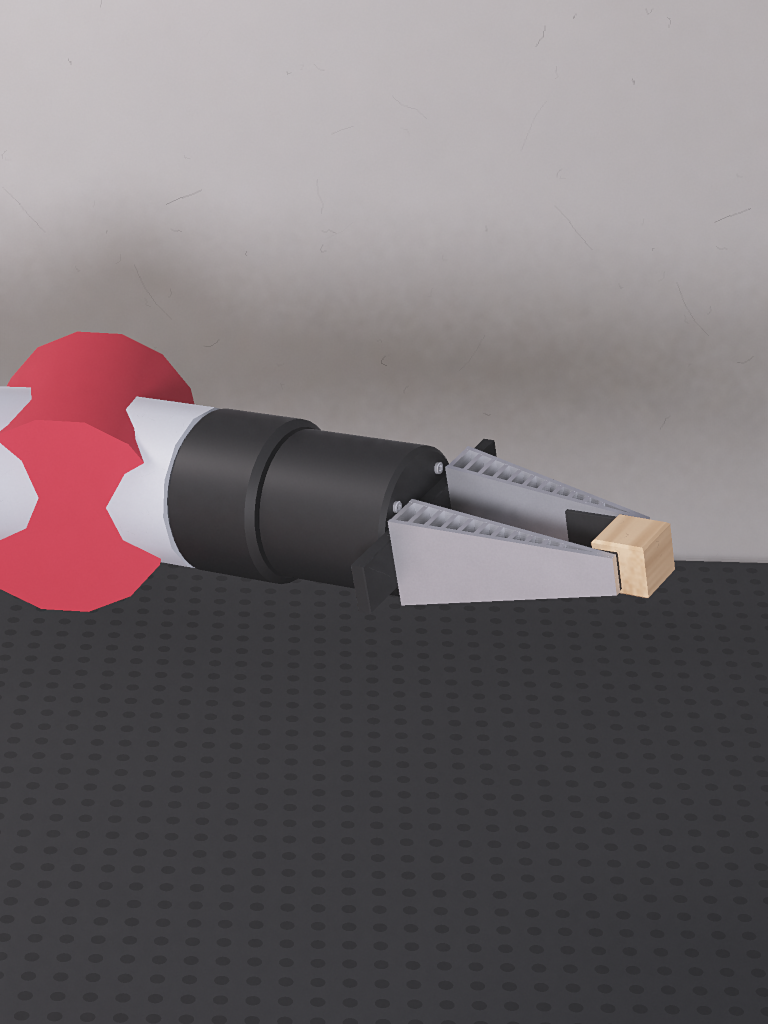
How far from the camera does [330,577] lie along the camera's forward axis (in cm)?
104.7

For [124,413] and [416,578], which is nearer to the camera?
[416,578]

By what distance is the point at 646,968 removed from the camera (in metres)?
1.221

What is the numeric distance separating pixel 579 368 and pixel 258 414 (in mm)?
523

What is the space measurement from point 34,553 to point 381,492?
0.170m

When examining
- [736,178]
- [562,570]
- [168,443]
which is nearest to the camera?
[562,570]

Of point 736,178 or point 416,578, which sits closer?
point 416,578

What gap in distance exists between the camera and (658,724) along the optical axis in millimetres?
1427

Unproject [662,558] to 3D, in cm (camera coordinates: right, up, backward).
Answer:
(10.8, -1.8, -99.1)

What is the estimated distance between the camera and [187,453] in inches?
41.95

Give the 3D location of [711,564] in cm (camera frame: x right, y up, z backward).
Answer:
(20.7, -3.3, -160.8)

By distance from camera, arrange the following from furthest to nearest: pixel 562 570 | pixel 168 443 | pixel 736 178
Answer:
pixel 736 178, pixel 168 443, pixel 562 570

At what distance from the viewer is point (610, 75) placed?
1.488 m

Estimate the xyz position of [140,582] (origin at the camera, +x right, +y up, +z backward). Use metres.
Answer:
(-0.105, -0.030, -1.099)

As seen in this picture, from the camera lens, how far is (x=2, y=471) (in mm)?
1074

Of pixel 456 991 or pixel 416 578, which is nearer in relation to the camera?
pixel 416 578

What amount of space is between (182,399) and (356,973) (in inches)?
11.27

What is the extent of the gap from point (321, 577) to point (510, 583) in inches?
3.55

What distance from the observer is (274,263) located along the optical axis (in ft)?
5.038

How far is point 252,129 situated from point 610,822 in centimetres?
46.4

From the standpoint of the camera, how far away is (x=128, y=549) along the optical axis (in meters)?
1.093

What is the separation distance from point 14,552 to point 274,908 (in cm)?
25.8

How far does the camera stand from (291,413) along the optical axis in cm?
157.9
